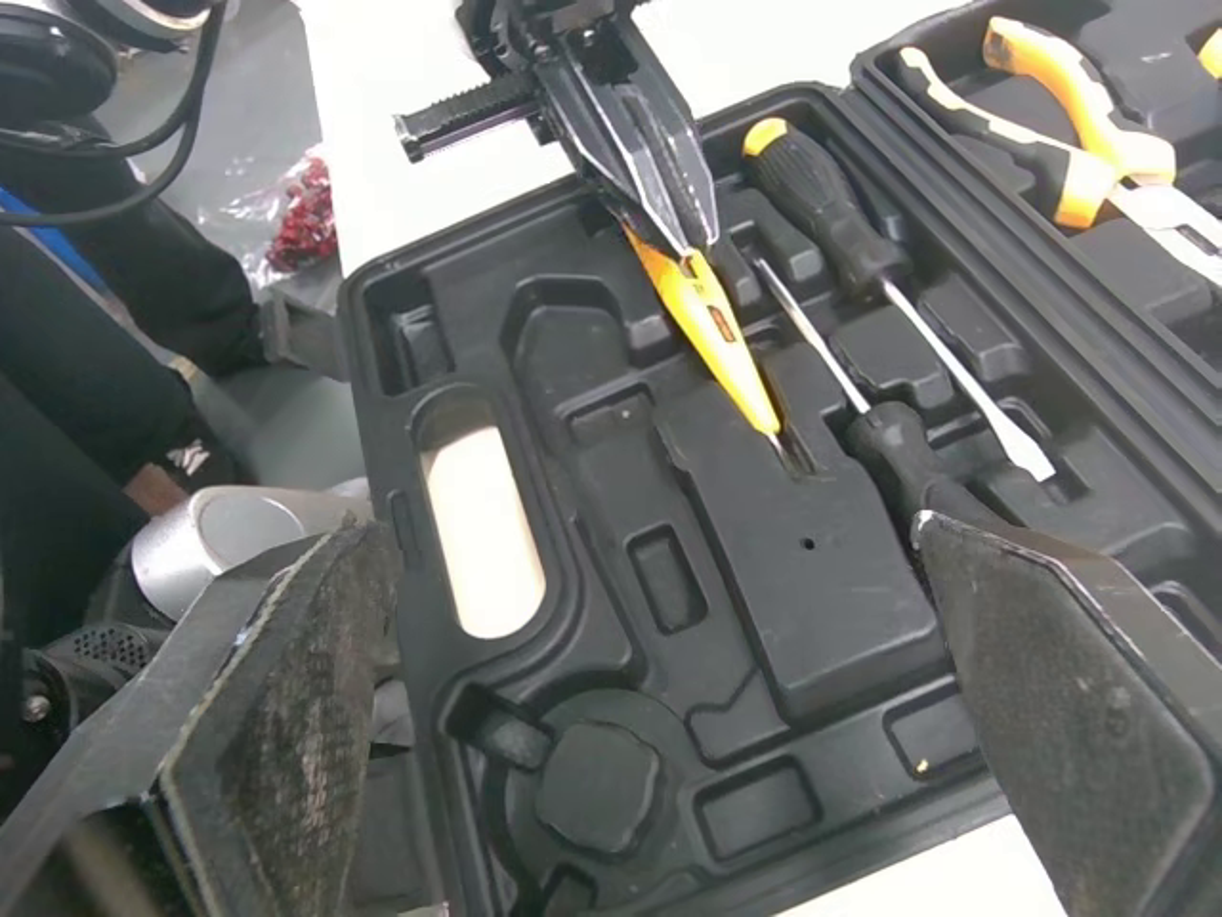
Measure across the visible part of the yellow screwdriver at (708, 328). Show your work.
Physical size ~ 1.6 cm
Edge pixels: (690, 340), (734, 314)
Apparent size = sqrt((734 - 690)**2 + (340 - 314)**2) = 51 px
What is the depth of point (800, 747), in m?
0.163
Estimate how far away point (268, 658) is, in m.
0.064
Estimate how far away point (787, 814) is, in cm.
15.9
